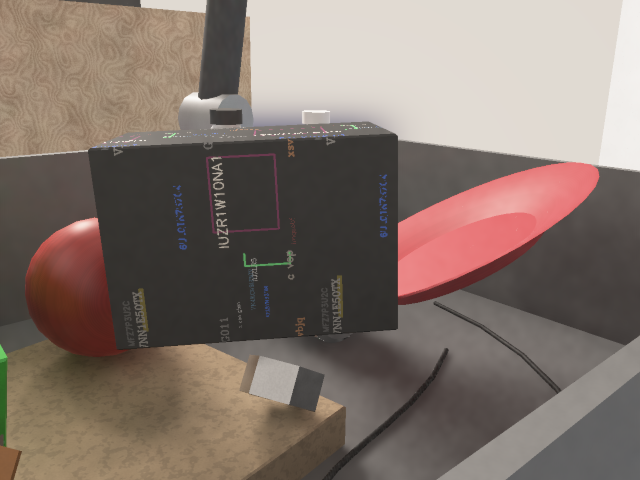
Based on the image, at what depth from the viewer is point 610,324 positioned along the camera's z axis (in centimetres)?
40.3

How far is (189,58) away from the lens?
976 mm

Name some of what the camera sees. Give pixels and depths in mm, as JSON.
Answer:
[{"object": "box", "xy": [248, 232], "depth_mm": 227}]

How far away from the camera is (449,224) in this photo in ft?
1.259

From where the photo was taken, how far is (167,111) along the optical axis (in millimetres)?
966

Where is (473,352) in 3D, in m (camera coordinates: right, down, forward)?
(0.101, 0.074, 0.385)

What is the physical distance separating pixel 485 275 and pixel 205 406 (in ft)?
0.485

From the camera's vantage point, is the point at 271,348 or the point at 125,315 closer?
the point at 125,315

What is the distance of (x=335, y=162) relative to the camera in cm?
22.3

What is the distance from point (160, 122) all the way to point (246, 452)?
80.1 centimetres

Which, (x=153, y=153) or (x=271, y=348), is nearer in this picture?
(x=153, y=153)

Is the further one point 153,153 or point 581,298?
point 581,298

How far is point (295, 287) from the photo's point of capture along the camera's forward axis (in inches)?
9.26

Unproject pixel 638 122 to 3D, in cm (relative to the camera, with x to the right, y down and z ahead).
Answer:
(267.4, -98.6, 493.1)

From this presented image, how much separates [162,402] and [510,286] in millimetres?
286

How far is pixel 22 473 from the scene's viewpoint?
23.3cm

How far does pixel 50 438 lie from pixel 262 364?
9.7 centimetres

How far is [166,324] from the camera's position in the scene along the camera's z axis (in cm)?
23.5
